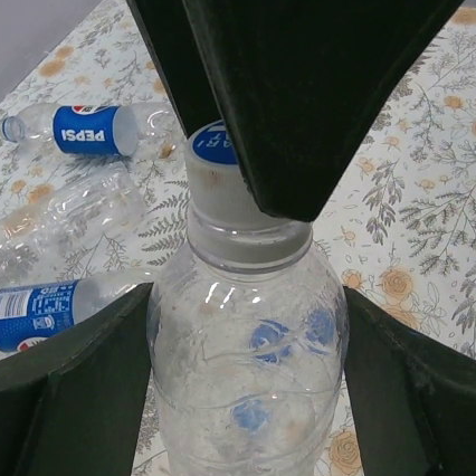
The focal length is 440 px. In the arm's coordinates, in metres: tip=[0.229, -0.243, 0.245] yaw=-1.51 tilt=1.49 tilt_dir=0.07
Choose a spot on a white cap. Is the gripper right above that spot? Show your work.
White cap: at (222, 202)
Where the gripper would land: (248, 296)
Gap right in the image ≈ 0.003 m
Gap up in the image ≈ -0.009 m (measured parallel to the ground, though from here the point appears above the landing spot)
Image right, in the arm's axes = (cos(yaw), sin(yaw)) = (cos(-1.51), sin(-1.51)) = (0.061, -0.998)
Image up, in the arm's axes = (-sin(yaw), cos(yaw)) = (0.998, 0.061)
Move = gap right × image right + gap up × image up = 0.003 × (0.061, -0.998) + (-0.009) × (0.998, 0.061) = (-0.009, -0.004) m
Target = tip + move = (0.229, -0.243) + (-0.009, -0.004) = (0.220, -0.247) m
Length of the move = √((-0.009)² + (-0.004)²) = 0.010 m
Lined up (within 0.02 m)? 0.010 < 0.02, so yes
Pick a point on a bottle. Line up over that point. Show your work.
Bottle: at (247, 316)
Where the gripper would land: (248, 296)
Gap right in the image ≈ 0.005 m
Gap up in the image ≈ -0.023 m
Image right, in the arm's axes = (cos(yaw), sin(yaw)) = (cos(-1.51), sin(-1.51)) = (0.061, -0.998)
Image up, in the arm's axes = (-sin(yaw), cos(yaw)) = (0.998, 0.061)
Move = gap right × image right + gap up × image up = 0.005 × (0.061, -0.998) + (-0.023) × (0.998, 0.061) = (-0.023, -0.006) m
Target = tip + move = (0.229, -0.243) + (-0.023, -0.006) = (0.206, -0.249) m
Length of the move = √((-0.023)² + (-0.006)²) = 0.024 m
Lined up before moving (within 0.02 m)? 0.024 ≥ 0.02, so no
